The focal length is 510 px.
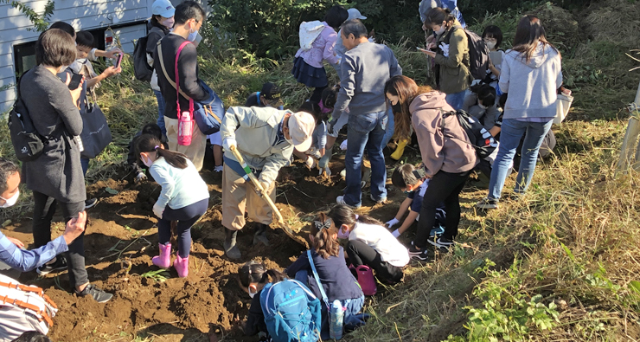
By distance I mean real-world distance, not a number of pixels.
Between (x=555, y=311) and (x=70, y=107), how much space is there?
3.49 m

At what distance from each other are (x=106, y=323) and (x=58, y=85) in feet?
6.29

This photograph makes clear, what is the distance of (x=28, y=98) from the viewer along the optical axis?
3523mm

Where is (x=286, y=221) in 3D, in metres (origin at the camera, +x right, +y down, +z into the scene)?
(-0.36, 0.54, 5.50)

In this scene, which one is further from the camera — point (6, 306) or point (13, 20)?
point (13, 20)

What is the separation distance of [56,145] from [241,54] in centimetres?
530

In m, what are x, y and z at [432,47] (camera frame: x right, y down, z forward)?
(1.35, -1.47, 6.05)

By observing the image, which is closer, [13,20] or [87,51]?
[87,51]

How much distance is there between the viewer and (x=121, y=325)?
162 inches

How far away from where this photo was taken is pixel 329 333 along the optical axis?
394 cm

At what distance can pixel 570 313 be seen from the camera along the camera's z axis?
3.08m

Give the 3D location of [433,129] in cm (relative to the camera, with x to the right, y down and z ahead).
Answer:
(93, -34, 417)

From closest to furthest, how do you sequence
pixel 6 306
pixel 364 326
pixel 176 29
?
pixel 6 306 → pixel 364 326 → pixel 176 29

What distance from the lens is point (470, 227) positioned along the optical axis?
4.99m

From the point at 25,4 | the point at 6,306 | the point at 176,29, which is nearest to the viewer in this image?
the point at 6,306

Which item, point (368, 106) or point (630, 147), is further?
point (368, 106)

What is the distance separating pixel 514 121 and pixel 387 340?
245 centimetres

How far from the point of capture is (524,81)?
4.61 metres

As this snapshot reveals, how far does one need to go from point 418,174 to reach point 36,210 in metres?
3.28

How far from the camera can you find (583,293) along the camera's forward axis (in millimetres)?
3178

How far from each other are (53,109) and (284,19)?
5655mm

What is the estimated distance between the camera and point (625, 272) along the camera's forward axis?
332 cm

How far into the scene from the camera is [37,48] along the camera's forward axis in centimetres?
352
